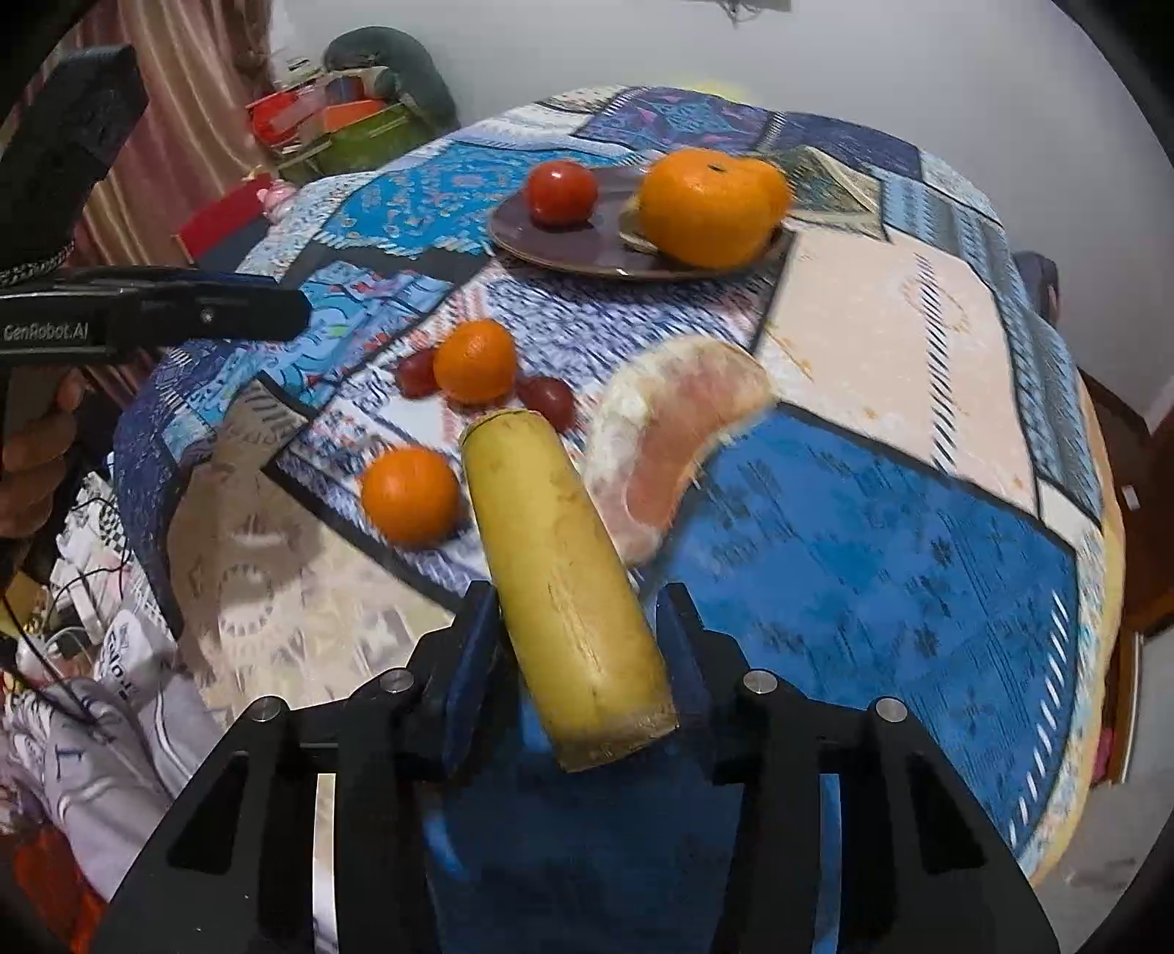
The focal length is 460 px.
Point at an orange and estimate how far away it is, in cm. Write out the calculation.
Position in the image: (409, 498)
Opposite edges: (400, 447), (420, 547)
Apparent size = √((420 - 400)² + (547 - 447)²) = 102 px
Actual size ≈ 3.4 cm
Depth = focal length × actual size / apparent size = 460 × 3.4 / 102 = 15.3 cm
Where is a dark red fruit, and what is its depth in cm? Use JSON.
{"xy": [548, 395], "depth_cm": 17.1}
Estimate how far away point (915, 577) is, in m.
0.13
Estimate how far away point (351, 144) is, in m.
1.01
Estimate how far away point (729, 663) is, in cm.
8.1
